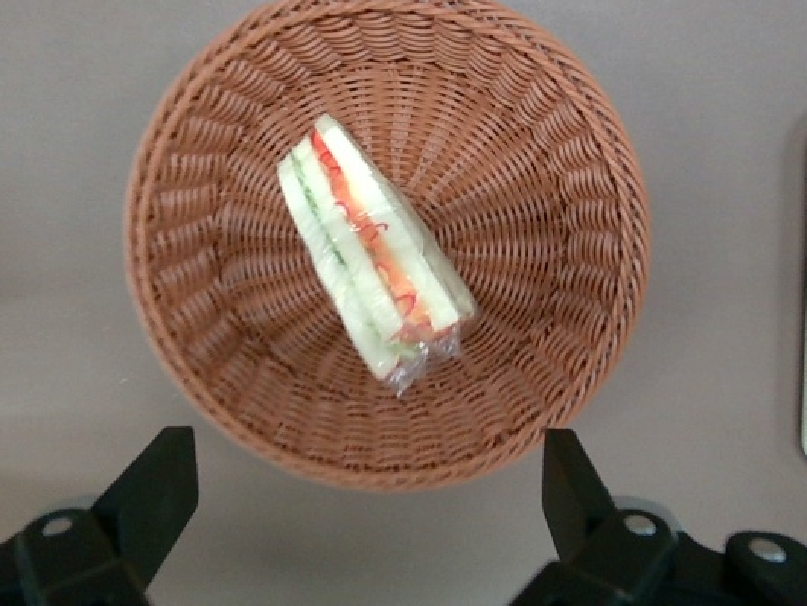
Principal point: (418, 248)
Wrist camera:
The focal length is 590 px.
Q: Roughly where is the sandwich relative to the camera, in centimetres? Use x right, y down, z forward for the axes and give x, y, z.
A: (-2.3, 0.1, 28.3)
